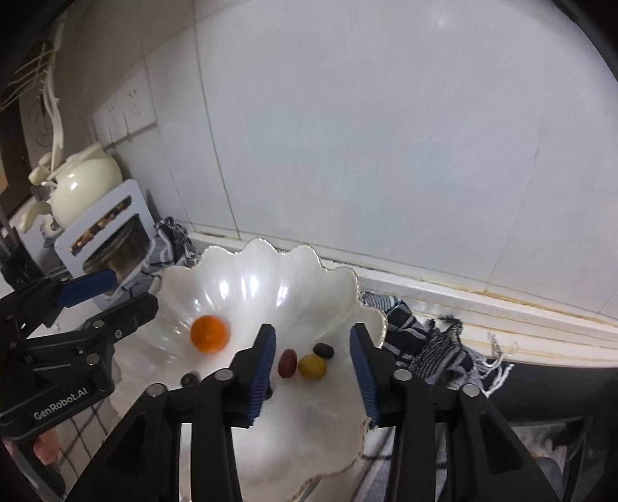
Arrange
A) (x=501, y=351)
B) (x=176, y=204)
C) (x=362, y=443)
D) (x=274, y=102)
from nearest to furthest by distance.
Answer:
(x=362, y=443) → (x=274, y=102) → (x=501, y=351) → (x=176, y=204)

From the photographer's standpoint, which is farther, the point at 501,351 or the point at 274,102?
the point at 501,351

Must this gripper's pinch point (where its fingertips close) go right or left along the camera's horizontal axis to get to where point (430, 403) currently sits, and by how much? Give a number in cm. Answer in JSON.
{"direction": "right", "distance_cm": 3.7}

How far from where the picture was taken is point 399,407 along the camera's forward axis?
66 mm

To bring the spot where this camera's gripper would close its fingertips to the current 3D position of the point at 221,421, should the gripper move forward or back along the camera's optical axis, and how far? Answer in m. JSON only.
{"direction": "back", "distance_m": 0.076}

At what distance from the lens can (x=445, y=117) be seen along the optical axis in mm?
140

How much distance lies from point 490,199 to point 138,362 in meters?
0.393

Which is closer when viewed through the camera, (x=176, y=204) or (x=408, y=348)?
(x=408, y=348)

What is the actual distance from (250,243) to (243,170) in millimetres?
90

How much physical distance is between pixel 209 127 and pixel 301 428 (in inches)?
13.10

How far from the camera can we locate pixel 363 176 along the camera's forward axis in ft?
0.683

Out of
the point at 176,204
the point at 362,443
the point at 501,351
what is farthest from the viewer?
the point at 176,204

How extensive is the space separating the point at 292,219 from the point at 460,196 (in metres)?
0.186

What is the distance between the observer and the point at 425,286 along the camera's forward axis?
0.834ft

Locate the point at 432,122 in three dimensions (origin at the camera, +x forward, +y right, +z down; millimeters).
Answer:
(148, 96, -114)

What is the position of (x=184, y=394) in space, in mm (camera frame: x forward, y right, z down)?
(64, -44, 44)

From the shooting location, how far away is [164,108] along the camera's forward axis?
21.8cm

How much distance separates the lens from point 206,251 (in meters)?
0.280

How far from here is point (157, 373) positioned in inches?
8.10

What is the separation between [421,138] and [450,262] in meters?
0.137

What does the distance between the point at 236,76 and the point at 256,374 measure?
0.251 metres

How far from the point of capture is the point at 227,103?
197 millimetres

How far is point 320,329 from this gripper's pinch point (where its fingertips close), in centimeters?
13.1

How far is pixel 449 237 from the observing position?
8.34 inches

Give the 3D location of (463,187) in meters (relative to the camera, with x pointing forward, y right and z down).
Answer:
(0.173, 0.134, -0.069)

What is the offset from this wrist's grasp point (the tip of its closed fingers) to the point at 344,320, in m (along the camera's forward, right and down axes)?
(0.110, 0.032, 0.020)

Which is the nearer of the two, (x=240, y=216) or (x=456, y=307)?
(x=456, y=307)
